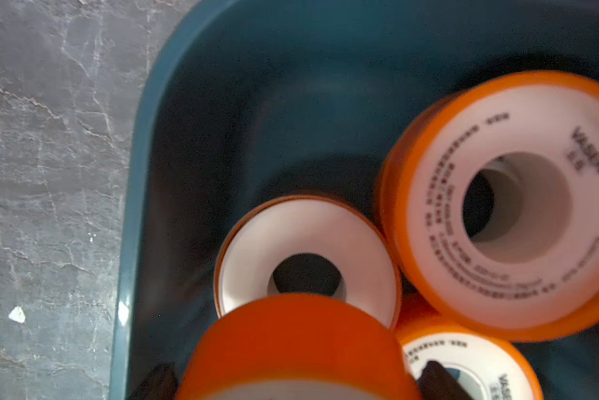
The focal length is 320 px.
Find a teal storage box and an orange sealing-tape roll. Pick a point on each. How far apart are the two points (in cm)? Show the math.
Teal storage box: at (470, 24), depth ≈ 8.6 cm
Orange sealing-tape roll: at (563, 147), depth ≈ 9.1 cm
Gap in the image plane ≈ 4.1 cm
Depth gap = 9.1 - 8.6 = 0.5 cm
Straight-line distance = √(gap in the image plane² + depth gap²) = √(4.1² + 0.5²) = 4.1 cm
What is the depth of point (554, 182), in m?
0.098
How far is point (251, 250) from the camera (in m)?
0.118
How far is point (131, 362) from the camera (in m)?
0.093
